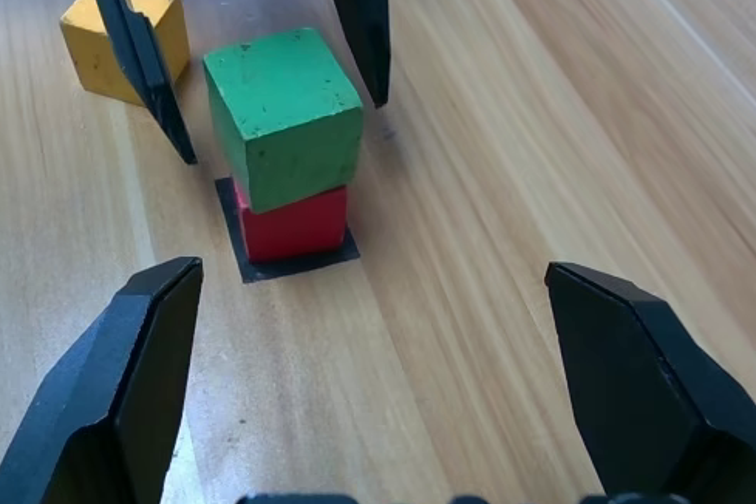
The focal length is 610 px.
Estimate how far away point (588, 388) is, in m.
0.110
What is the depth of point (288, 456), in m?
0.210
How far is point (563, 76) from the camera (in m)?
0.310
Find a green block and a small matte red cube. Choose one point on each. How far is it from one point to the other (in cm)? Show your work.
Green block: at (286, 104), depth ~ 18.7 cm
Small matte red cube: at (303, 228), depth ~ 23.3 cm
Difference across the image ~ 3.6 cm
Depth difference = 23.3 - 18.7 = 4.6 cm
Total distance = sqrt(difference across the image**2 + depth difference**2) = sqrt(3.6**2 + 4.6**2) = 5.8 cm
